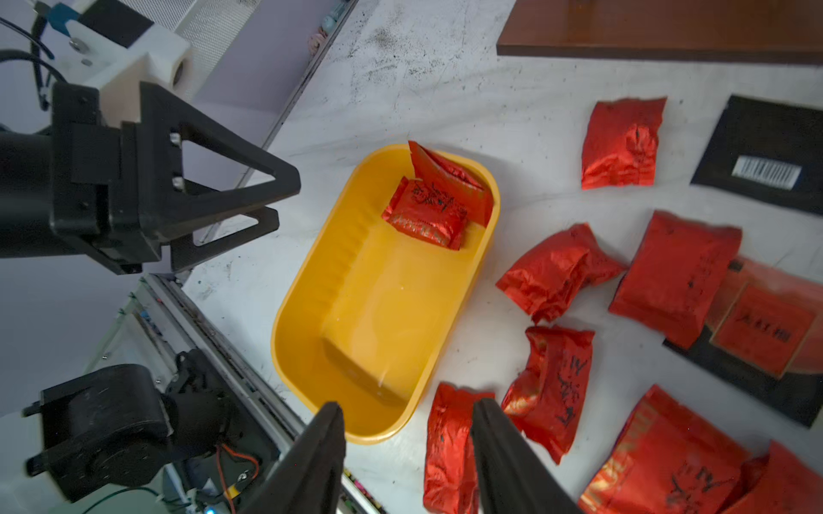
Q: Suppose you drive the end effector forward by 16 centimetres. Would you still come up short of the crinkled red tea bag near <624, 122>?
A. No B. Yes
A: B
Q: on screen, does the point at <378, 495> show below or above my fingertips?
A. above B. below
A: B
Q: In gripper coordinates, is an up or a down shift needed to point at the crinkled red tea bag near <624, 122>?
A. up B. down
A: A
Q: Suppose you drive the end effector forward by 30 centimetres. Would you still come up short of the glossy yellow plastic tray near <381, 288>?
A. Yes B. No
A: B
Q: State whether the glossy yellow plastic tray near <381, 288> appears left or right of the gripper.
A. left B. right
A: A
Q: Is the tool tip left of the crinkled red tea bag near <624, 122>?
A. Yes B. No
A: A
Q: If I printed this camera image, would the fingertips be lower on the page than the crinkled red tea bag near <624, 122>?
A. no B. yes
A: B
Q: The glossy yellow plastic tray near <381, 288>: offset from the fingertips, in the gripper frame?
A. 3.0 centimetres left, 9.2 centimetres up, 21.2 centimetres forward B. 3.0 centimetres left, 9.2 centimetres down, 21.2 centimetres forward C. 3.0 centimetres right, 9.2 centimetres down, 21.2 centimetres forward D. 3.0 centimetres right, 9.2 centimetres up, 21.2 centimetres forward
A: B
